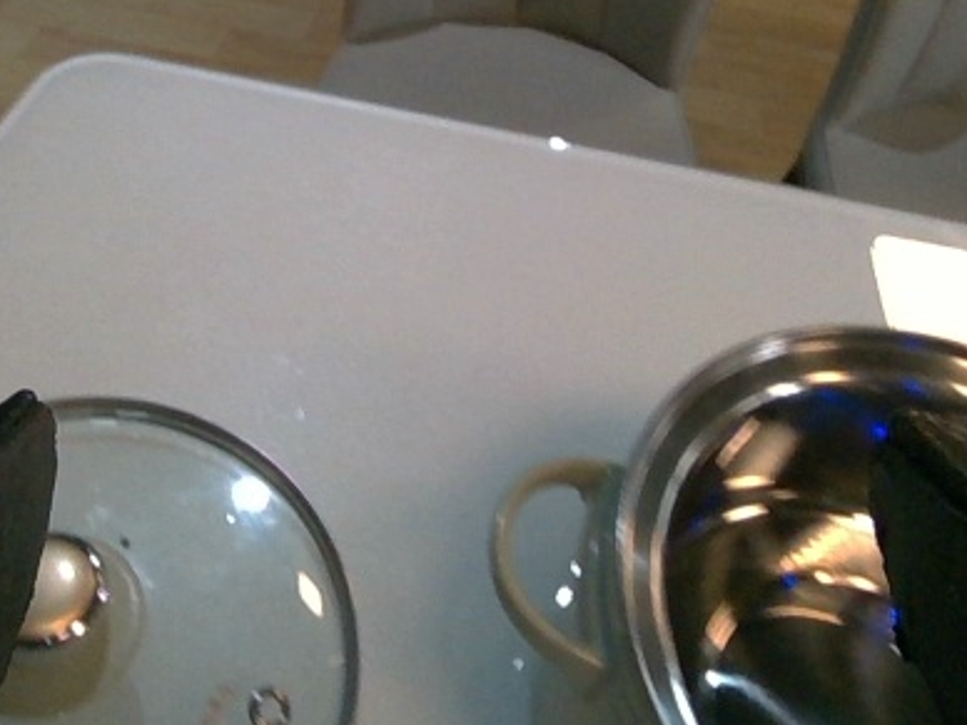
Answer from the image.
The left/right gap between the gripper fingers and the pot @ (x=726, y=671) measures 125mm right.
Aligning the claw with the lid @ (x=205, y=691) in the gripper frame takes 69mm left and 265mm down.
The lid @ (x=205, y=691) lies ahead of the gripper tips, along the gripper axis, by 157mm.
In the gripper's forward direction, the gap from the tips to the pot @ (x=726, y=671) measures 159mm.
The gripper-frame vertical offset from the gripper line to the pot @ (x=726, y=671) comes out to 258mm down.
